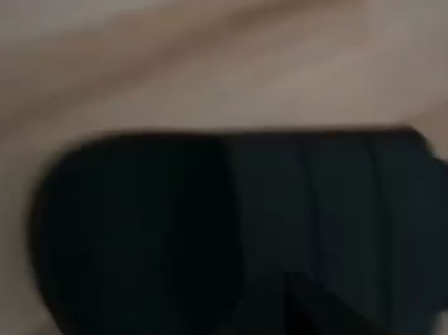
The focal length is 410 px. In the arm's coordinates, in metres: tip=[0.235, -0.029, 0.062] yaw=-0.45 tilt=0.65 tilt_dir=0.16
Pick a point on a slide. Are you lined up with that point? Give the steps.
Slide: pixel (280, 242)
Where the gripper would land if it went straight down: (220, 275)
Gap right in the image ≈ 0.020 m
Gap up in the image ≈ 0.011 m
Image right, in the arm's axes = (cos(yaw), sin(yaw)) = (cos(-0.45), sin(-0.45)) = (0.900, -0.435)
Image up, in the arm's axes = (-sin(yaw), cos(yaw)) = (0.435, 0.900)
Move = gap right * image right + gap up * image up = 0.020 * (0.900, -0.435) + 0.011 * (0.435, 0.900) = (0.023, 0.001) m
Goal = tip + move = (0.235, -0.029) + (0.023, 0.001) = (0.258, -0.028) m
Length of the move = sqrt(0.023^2 + 0.001^2) = 0.023 m
Lined up (within 0.02 m)? 0.023 >= 0.02, so no
